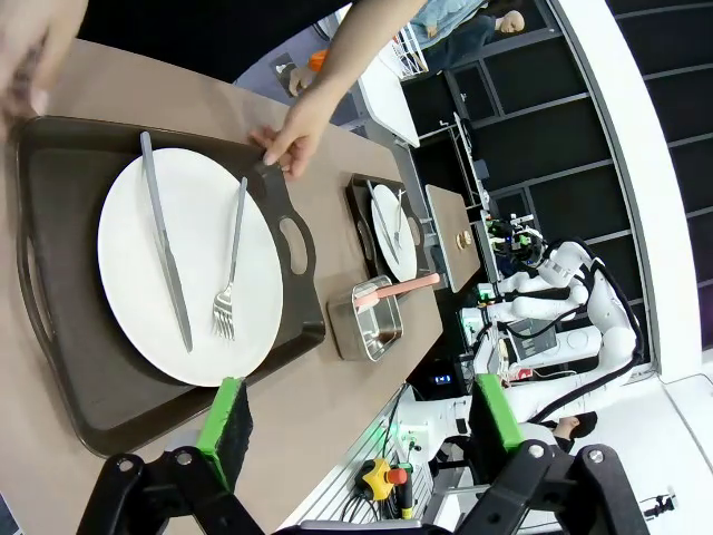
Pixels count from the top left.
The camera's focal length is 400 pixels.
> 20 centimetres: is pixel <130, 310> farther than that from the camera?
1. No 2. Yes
2
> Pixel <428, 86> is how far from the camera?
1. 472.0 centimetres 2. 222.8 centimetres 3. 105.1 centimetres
1
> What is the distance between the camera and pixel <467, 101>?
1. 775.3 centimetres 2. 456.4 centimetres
2
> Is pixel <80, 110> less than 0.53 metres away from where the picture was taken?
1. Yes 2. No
1
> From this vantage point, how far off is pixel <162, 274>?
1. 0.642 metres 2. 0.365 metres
2
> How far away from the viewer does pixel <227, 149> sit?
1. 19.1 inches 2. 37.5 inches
1
